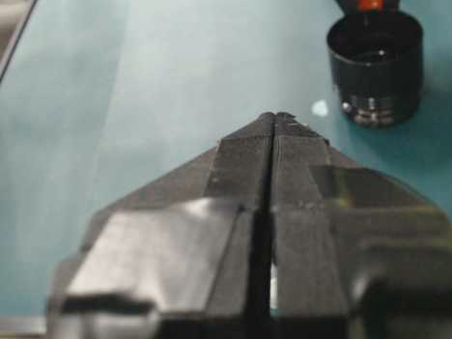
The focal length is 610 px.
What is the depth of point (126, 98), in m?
0.55
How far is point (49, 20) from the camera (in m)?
0.66
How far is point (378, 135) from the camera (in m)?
0.47
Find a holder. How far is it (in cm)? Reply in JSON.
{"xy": [376, 69], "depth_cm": 42.1}
